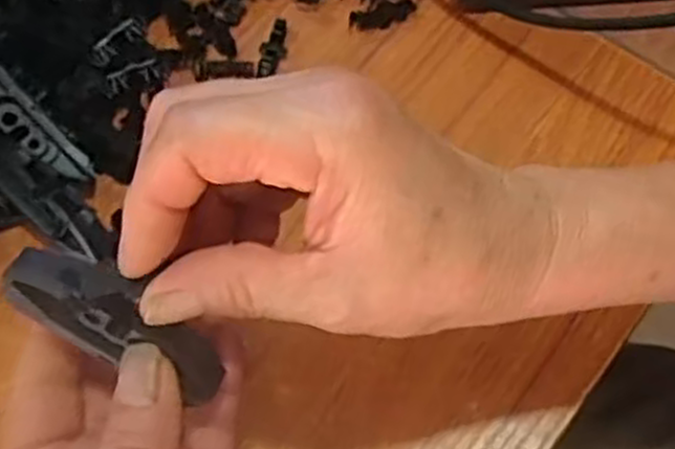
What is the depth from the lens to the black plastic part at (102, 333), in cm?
25.3
